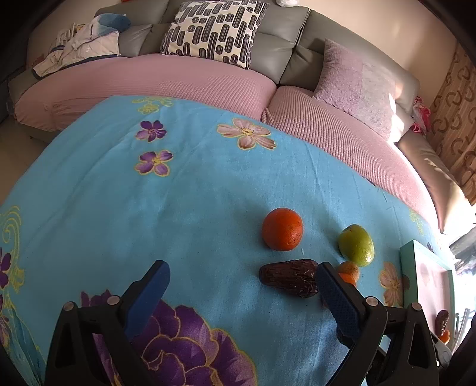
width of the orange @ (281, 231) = 37 millimetres
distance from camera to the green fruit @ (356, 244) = 164 millimetres
